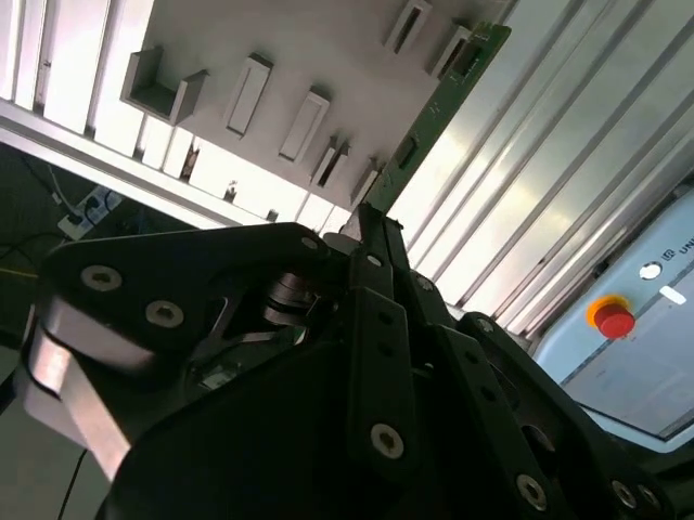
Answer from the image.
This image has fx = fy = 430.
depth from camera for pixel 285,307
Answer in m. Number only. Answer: 0.114
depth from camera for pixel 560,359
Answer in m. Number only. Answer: 0.410
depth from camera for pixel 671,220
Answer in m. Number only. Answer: 0.332
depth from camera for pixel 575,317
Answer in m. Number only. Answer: 0.387
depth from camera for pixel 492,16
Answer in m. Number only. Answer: 0.290
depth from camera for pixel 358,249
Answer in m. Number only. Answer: 0.132
